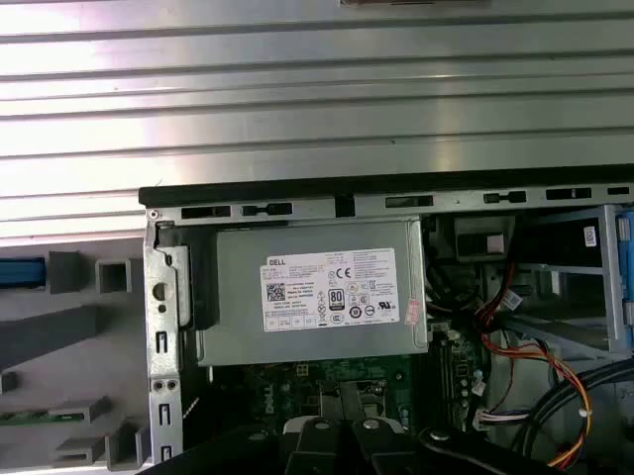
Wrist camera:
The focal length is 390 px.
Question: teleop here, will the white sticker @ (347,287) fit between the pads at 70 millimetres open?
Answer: Yes.

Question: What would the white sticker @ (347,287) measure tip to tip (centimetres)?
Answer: 7.6

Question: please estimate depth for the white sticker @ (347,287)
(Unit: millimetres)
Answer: 223

